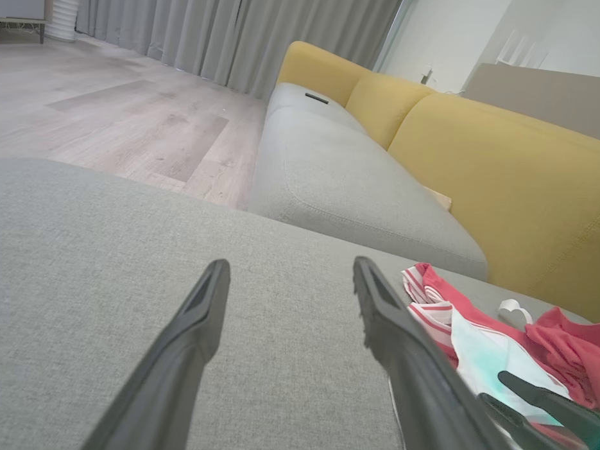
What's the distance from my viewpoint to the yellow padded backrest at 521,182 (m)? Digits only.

0.82

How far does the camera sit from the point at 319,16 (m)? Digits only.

3.25

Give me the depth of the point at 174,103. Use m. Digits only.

2.15

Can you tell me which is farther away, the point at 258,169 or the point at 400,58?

point at 400,58

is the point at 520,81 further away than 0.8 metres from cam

yes

